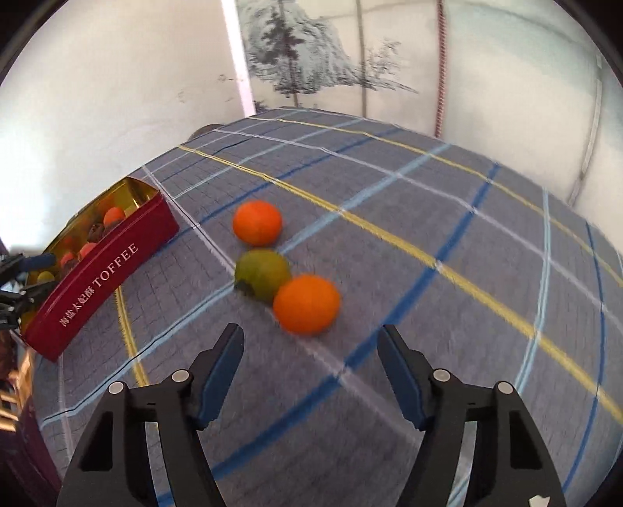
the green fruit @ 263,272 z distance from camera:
0.144 metres
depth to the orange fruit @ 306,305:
0.128 metres
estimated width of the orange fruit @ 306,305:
0.038 metres
